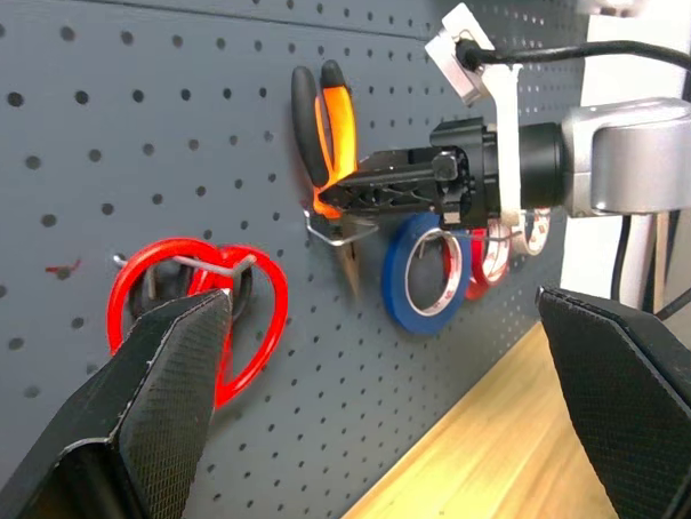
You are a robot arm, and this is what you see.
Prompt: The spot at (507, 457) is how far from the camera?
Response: about 43.3 cm

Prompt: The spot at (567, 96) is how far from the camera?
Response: about 60.8 cm

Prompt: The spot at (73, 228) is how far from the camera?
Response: about 20.2 cm

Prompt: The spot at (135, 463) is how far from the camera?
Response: about 6.1 cm

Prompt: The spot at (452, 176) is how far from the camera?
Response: about 23.3 cm

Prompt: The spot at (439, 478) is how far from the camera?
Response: about 41.2 cm

